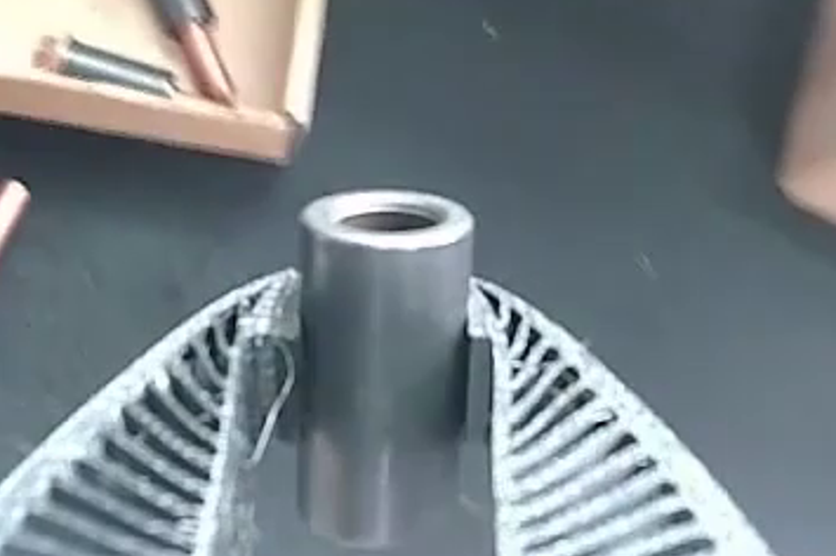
How wide is the held sleeve, so I know how far to open the claw? I need it in cm. 2.0
If you measured the held sleeve with a tape, what would you get along its longest side? I need it in cm. 4.4
Estimate how far from the lens the held sleeve is. I need it in cm. 12.6
